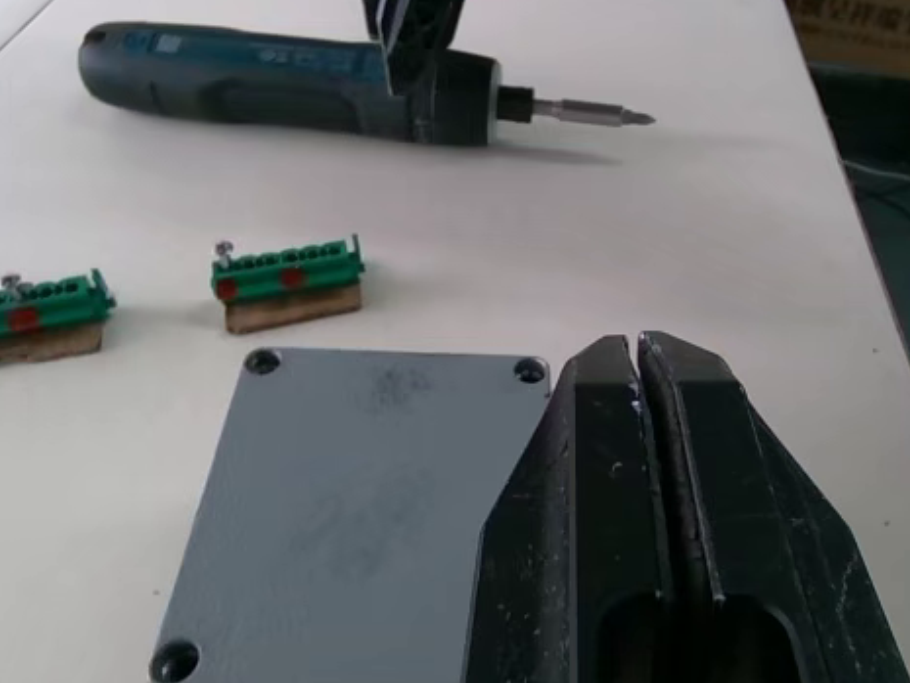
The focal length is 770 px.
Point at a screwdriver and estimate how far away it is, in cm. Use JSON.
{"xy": [192, 73], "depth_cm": 30.5}
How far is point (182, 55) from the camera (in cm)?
30.4
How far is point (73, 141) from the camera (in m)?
0.314
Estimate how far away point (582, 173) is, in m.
0.324
